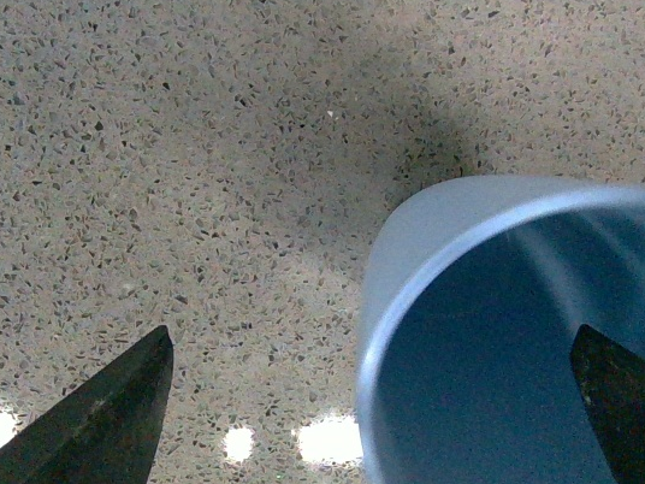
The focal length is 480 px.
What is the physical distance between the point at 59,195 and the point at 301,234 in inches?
3.20

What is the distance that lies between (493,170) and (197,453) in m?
0.152

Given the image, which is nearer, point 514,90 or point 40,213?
point 40,213

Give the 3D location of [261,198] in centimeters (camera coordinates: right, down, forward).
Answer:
(-2.1, -1.5, 16.8)

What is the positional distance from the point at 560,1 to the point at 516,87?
0.037 meters

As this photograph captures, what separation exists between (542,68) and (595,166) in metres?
0.044

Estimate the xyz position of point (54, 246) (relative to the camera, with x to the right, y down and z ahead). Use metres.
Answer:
(-0.089, 0.001, 0.158)

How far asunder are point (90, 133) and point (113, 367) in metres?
0.101

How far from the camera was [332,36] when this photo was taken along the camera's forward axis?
168mm

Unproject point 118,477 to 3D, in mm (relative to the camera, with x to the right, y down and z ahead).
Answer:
(-34, 39, 78)

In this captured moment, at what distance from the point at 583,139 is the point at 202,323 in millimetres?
161

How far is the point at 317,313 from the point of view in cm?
17.7

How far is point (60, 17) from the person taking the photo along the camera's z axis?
0.501 ft

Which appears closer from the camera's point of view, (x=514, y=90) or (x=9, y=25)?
(x=9, y=25)

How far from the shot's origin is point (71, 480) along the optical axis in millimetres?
66

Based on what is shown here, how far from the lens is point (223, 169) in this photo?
0.542 ft

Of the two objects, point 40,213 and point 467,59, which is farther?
point 467,59

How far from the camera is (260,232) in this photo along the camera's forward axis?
0.556 ft

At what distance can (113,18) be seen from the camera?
0.510 ft

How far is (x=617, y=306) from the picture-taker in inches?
5.11

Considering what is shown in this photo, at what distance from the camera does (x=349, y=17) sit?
0.168 meters
